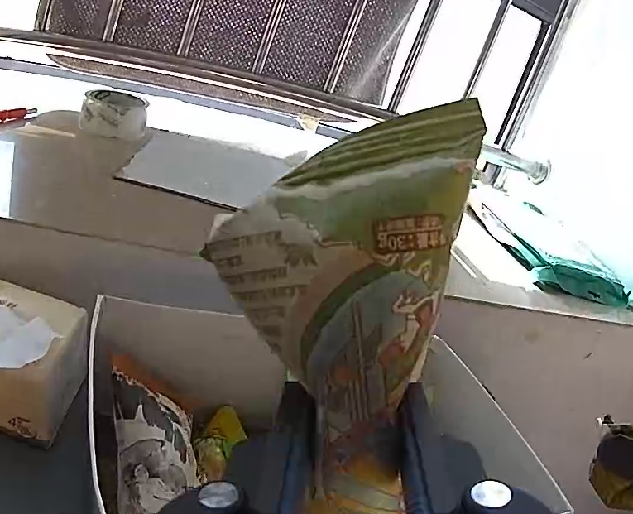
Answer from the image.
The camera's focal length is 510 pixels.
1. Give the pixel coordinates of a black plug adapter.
not in the image
2. What's the length of the vector from the spot at column 4, row 170 to the spot at column 24, row 95? Give it in centimetres. Digits only.
30.3
3. Depth reading at the spot at column 64, row 412? Give it in centimetres. Digits only.
36.1
4. Point to any tall illustrated snack bag, then give the depth in centimetres.
column 363, row 289, 9.9cm
